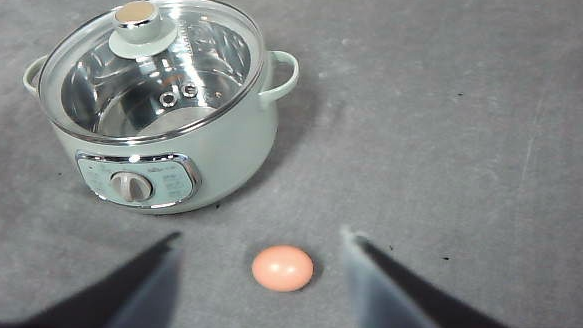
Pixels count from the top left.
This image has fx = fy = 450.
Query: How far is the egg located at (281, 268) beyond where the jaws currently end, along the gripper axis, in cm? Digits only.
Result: 24.7
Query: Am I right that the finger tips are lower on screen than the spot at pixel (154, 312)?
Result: no
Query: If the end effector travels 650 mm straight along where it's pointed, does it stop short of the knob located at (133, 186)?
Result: no
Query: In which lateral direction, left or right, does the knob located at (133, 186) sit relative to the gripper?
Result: left
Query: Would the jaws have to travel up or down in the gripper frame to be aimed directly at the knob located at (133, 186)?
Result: down
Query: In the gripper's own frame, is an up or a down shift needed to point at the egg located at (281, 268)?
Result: down
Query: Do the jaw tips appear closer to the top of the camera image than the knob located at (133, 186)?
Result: no
